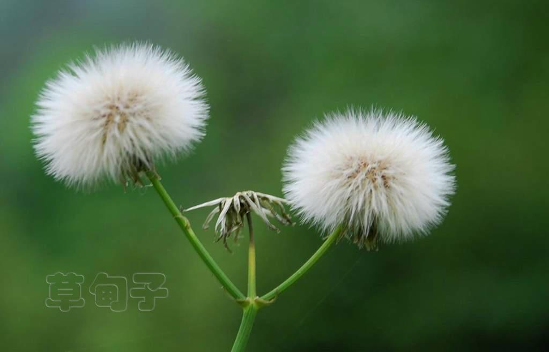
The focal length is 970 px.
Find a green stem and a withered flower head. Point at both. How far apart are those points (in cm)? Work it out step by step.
Green stem: pixel (193, 238), depth ≈ 13.9 cm
Withered flower head: pixel (240, 210), depth ≈ 14.7 cm
Difference in the image plane ≈ 0.7 cm
Depth difference = 14.7 - 13.9 = 0.8 cm
Total distance = √(difference in the image plane² + depth difference²) = √(0.7² + 0.8²) = 1.1 cm
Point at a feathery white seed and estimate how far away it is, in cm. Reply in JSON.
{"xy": [117, 114], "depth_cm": 13.8}
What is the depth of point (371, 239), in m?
0.147
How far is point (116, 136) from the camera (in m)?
0.138
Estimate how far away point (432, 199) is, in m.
0.148
